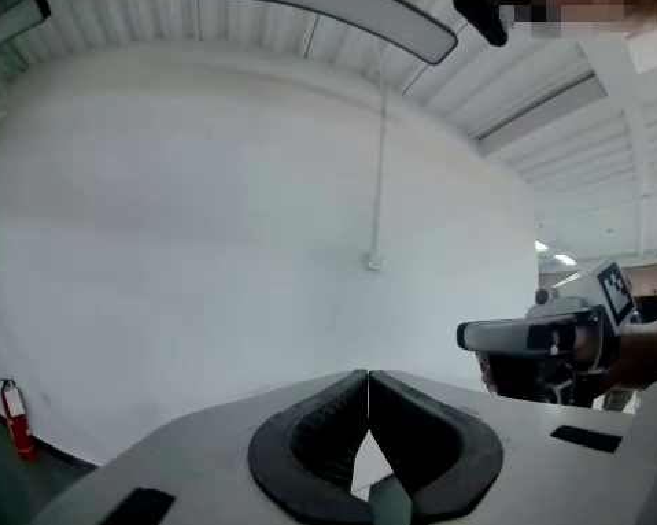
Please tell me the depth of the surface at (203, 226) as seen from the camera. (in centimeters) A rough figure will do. about 86 cm
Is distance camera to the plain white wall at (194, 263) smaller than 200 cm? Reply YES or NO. YES
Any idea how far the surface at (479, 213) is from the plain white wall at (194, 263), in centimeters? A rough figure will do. about 179 cm
